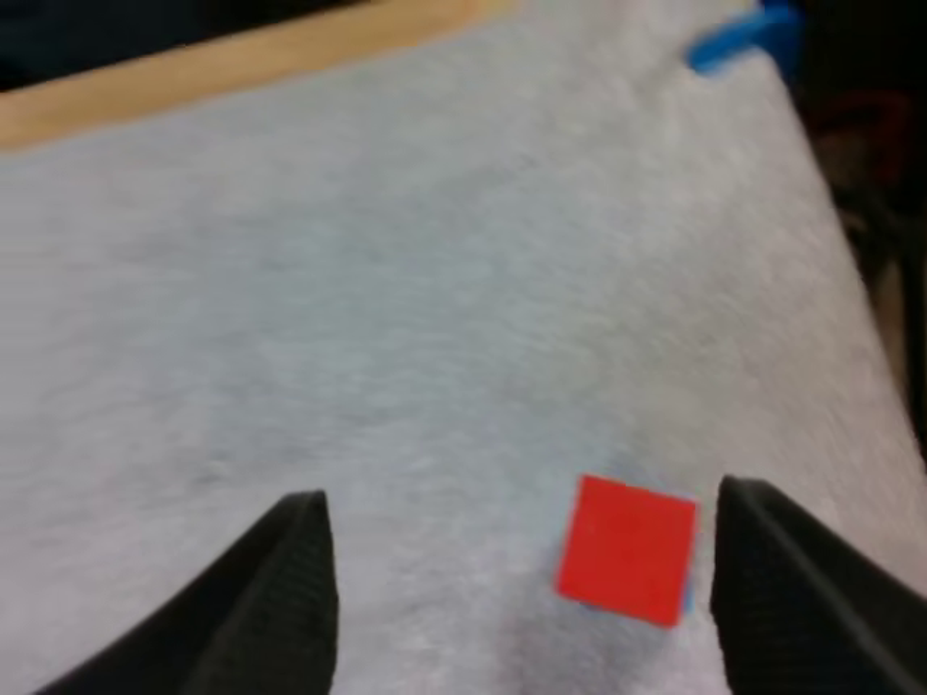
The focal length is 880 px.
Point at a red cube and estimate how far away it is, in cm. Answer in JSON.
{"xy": [626, 550], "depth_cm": 28.1}
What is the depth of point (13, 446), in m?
0.407
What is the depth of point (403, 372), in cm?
39.2
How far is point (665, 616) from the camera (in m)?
0.275
